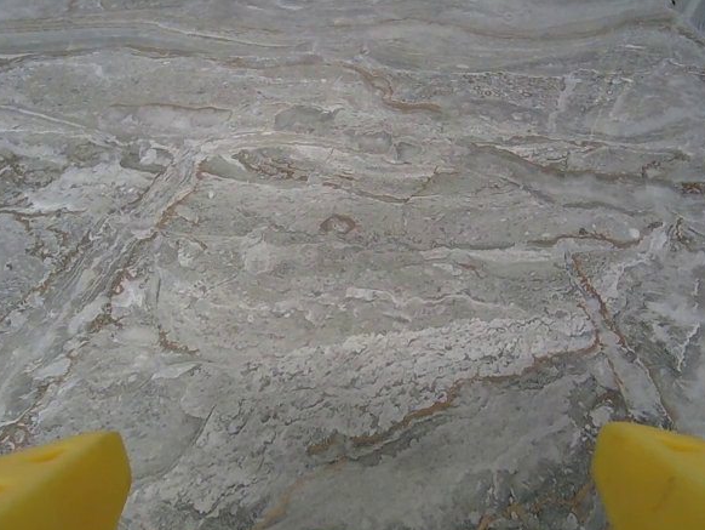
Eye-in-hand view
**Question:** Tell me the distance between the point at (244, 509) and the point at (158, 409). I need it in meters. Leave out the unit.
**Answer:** 0.04

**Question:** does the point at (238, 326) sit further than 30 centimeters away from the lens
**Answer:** no

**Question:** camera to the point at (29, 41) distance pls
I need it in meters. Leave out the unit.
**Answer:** 0.29

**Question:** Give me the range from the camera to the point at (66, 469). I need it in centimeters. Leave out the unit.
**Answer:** 8

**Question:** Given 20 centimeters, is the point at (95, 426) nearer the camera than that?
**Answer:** yes

